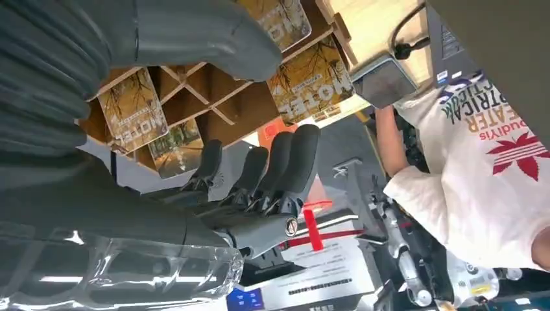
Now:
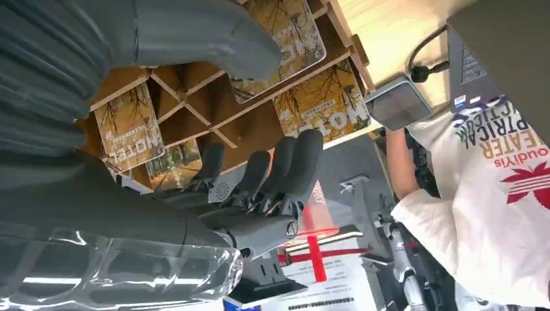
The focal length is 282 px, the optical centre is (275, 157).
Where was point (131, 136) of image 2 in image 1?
[136, 118]
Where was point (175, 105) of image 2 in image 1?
[176, 86]
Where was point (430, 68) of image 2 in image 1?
[412, 45]
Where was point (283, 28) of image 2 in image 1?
[272, 9]
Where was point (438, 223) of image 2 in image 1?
[428, 197]
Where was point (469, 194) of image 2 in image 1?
[456, 168]
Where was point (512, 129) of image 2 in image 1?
[495, 103]
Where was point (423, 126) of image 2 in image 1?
[411, 105]
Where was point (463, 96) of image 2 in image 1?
[445, 72]
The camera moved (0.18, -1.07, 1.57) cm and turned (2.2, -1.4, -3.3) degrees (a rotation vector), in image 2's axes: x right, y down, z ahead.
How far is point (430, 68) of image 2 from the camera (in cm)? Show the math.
Same point in image 1: (412, 45)
Lens distortion: small
With the camera's turn undone = (412, 45) rotated by (-2.2, 1.4, 3.3) degrees = (425, 64)
Parallax in x = 425 - 430 = -5 px, too small to triangulate
Depth ≈ 39.0 cm
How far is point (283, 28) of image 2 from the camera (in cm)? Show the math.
Same point in image 1: (272, 9)
Lens distortion: small
With the camera's turn undone = (272, 9) rotated by (-2.2, 1.4, 3.3) degrees = (287, 23)
Parallax in y = 23 - 28 = -5 px, too small to triangulate
Depth ≈ 14.4 cm
